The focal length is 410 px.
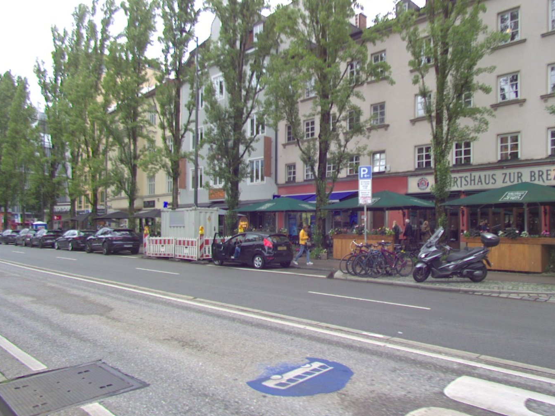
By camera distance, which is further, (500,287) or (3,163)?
(3,163)

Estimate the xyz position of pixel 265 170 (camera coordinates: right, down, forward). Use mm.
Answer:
(-1015, -3210, 37192)

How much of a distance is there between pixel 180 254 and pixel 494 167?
16.0 m

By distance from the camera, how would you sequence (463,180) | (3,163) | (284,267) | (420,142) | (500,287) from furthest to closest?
(3,163), (420,142), (463,180), (284,267), (500,287)

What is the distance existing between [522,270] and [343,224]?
2375cm

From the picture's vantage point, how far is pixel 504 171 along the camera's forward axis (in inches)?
780

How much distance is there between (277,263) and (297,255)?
1538 mm

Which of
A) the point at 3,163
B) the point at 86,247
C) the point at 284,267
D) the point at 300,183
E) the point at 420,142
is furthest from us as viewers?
the point at 3,163

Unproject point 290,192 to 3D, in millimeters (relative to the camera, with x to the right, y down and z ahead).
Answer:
(1036, -1143, 30762)

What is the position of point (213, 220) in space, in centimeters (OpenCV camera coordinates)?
(-306, 62, 2051)

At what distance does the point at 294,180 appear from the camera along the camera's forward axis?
1293 inches

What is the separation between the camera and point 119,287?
1018 centimetres

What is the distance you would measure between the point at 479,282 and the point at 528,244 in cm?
344

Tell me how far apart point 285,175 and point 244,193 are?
486 cm

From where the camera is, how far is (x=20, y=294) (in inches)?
356

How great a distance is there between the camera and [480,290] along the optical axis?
32.5 feet

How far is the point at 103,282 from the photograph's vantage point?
40.1ft

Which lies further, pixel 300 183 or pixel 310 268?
pixel 300 183

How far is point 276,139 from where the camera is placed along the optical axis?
3193cm

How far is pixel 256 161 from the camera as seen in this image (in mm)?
33727

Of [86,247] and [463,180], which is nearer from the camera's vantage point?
[463,180]

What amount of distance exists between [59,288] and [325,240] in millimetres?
12930

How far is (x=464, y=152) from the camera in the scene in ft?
84.4
